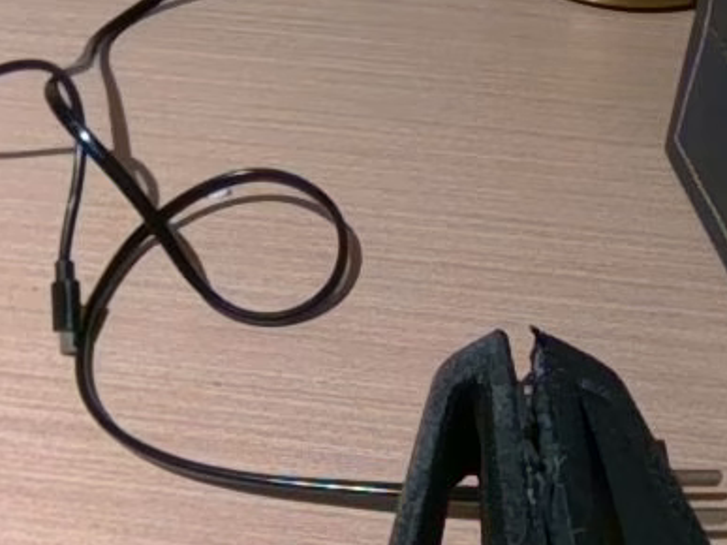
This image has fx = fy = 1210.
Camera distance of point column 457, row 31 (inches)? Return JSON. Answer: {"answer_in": 19.5}
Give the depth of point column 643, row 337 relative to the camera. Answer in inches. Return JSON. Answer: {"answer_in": 14.5}
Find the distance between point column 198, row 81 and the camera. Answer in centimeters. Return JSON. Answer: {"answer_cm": 47.6}
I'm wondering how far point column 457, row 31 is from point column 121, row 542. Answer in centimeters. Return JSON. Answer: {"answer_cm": 26.2}
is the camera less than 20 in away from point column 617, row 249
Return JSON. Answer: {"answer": true}
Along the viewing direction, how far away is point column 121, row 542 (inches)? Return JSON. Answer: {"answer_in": 12.6}
